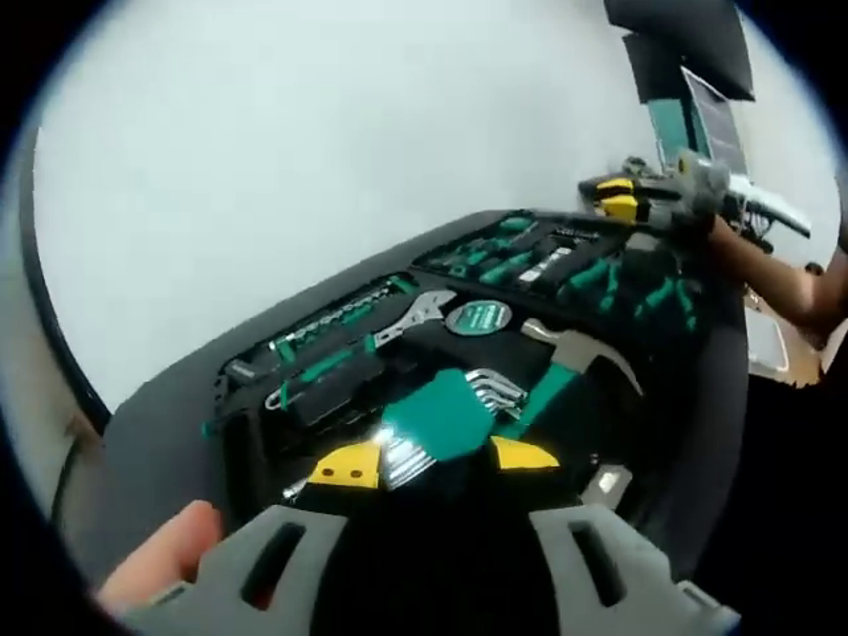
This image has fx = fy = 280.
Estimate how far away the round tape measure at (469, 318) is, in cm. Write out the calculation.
Real size ~ 5.5 cm
Edge pixels: (445, 318), (510, 318)
Apparent size = 510 - 445 = 65 px
Depth = focal length * real size / apparent size = 280 * 5.5 / 65 = 23.7 cm
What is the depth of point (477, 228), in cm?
52.9
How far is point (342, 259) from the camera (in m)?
0.60
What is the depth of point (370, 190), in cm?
58.9
